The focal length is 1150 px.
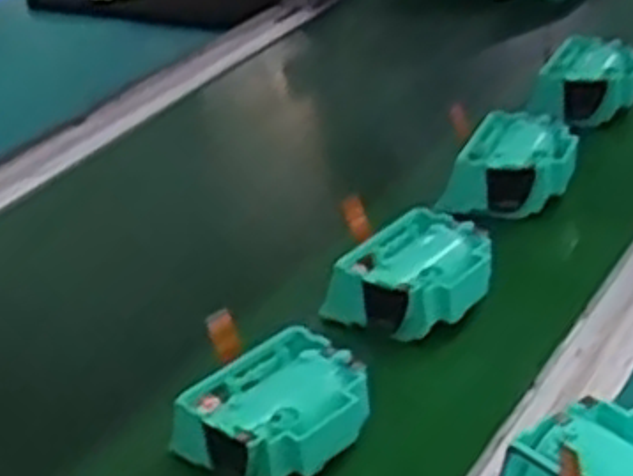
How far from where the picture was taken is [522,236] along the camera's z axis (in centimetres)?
71.2

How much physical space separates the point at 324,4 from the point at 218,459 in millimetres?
661

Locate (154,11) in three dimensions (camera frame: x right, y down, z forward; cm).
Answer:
(-16.1, -22.6, 117.1)

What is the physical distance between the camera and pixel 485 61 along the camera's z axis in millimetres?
1033

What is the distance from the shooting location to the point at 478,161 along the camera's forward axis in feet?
2.313

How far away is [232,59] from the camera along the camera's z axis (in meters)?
1.033

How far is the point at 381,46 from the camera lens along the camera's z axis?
1108mm

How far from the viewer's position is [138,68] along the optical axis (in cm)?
101.4

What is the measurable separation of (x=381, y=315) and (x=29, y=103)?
491 mm

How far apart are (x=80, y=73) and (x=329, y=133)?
24.8 cm

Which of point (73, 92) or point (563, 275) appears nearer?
point (563, 275)

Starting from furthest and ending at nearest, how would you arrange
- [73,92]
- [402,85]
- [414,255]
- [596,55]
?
[402,85]
[73,92]
[596,55]
[414,255]

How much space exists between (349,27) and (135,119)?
299mm

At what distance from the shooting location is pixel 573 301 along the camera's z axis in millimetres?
716

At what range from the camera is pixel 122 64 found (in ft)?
3.347

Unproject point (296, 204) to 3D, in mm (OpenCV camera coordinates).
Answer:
(-19, -32, 1117)

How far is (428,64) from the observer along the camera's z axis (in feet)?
3.520

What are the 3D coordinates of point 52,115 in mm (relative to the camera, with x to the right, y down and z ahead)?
(-213, -98, 951)

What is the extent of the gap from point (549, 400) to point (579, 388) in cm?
2.0

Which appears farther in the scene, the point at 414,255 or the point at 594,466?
the point at 414,255

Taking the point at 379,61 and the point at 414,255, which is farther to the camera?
the point at 379,61

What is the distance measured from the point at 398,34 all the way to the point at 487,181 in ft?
1.426

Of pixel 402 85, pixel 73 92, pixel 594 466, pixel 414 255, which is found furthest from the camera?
pixel 402 85
